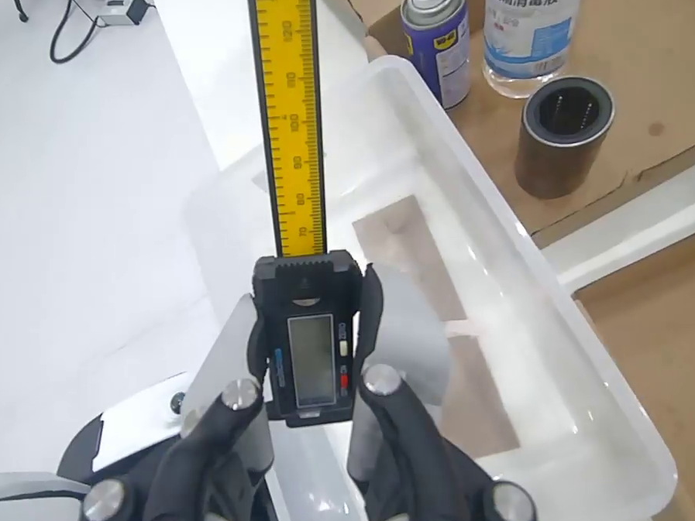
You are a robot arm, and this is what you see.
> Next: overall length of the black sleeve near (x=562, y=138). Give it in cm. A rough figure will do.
8
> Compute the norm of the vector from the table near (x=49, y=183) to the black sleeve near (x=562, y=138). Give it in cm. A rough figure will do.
217
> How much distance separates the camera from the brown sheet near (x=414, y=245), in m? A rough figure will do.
0.31
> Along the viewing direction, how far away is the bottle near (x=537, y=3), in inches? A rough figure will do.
8
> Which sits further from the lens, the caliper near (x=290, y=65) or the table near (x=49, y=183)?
table
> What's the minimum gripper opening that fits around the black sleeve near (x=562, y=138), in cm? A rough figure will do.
5
